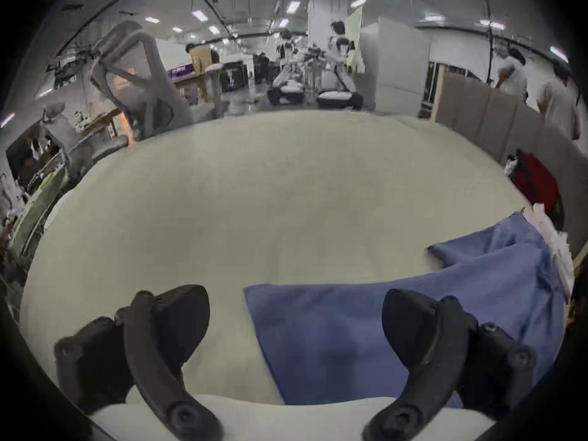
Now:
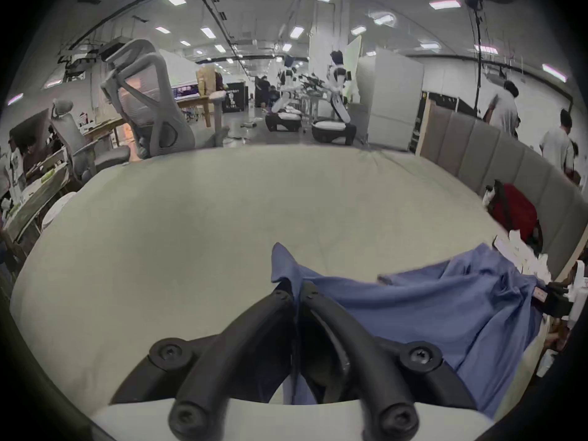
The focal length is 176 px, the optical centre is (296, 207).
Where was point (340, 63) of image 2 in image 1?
[342, 33]
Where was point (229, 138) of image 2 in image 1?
[230, 114]
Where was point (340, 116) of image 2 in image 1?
[345, 86]
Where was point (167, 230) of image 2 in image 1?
[160, 210]
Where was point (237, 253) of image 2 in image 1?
[243, 230]
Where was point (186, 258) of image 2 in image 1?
[180, 241]
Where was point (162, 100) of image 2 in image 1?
[153, 77]
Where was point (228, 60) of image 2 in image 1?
[224, 40]
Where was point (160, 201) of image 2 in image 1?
[154, 180]
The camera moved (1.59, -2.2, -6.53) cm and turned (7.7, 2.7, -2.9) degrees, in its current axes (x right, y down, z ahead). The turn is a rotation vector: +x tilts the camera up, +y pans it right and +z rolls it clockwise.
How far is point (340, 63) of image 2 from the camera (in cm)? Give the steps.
Match in image 1: (342, 33)
Lens distortion: too large to triangulate
Estimated depth ≈ 205.5 cm
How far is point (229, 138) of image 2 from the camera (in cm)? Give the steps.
Match in image 1: (230, 114)
Lens distortion: too large to triangulate
Estimated depth ≈ 272.2 cm
